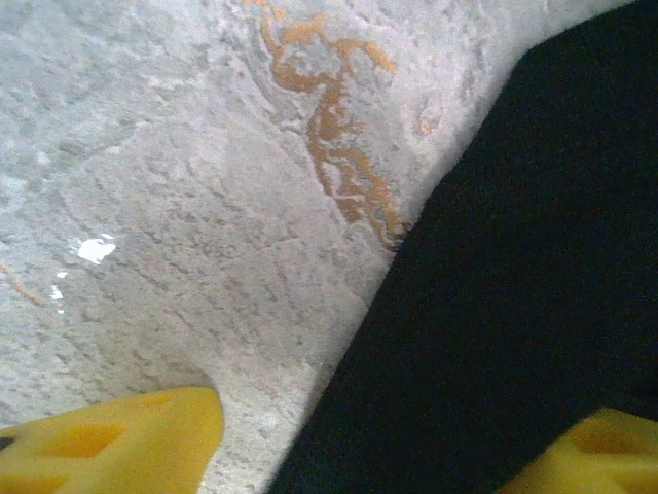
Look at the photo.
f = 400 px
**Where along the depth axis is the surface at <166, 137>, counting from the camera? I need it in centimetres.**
Around 6.9 cm.

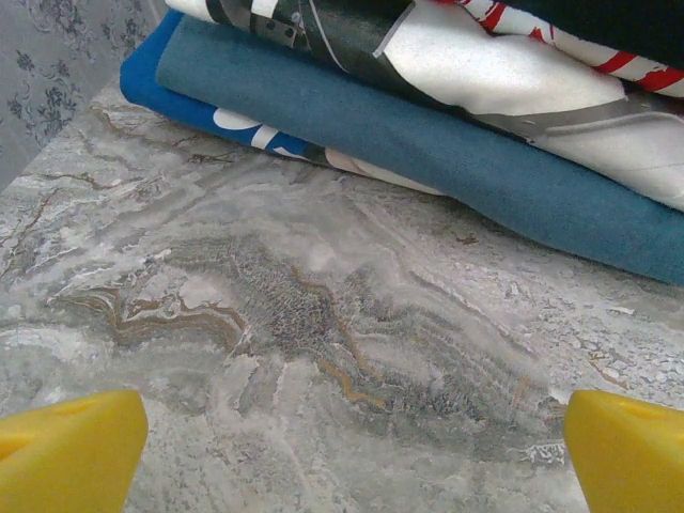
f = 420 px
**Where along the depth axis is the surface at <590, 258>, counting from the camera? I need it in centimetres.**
Around 16.7 cm.

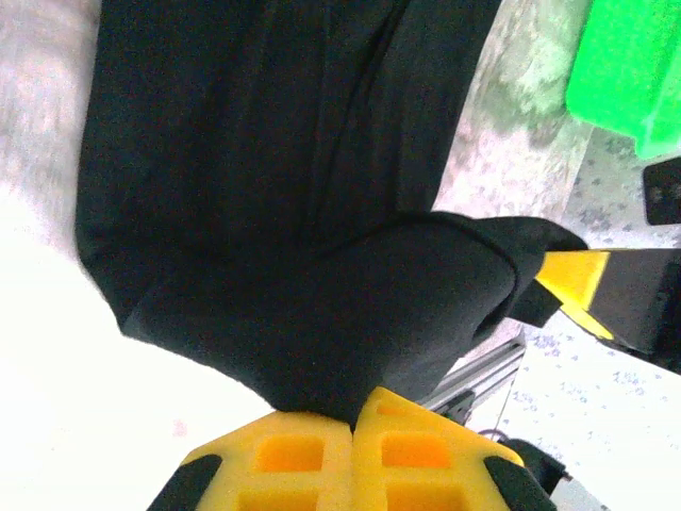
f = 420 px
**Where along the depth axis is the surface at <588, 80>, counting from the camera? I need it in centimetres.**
Around 44.7 cm.

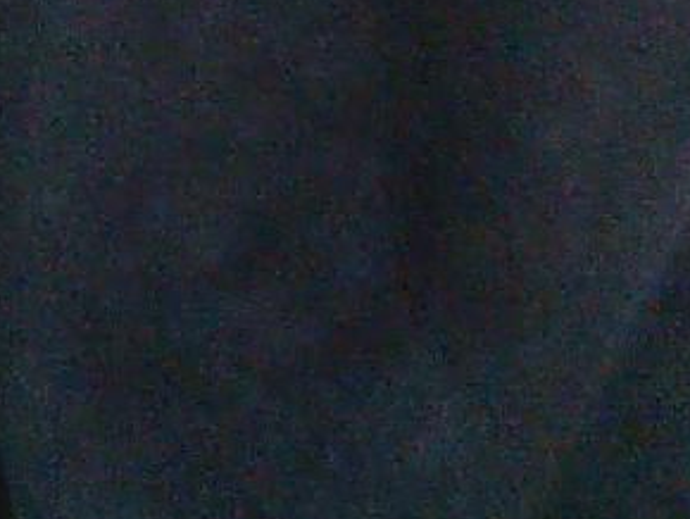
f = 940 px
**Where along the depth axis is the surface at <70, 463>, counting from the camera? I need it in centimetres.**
Around 9.1 cm.

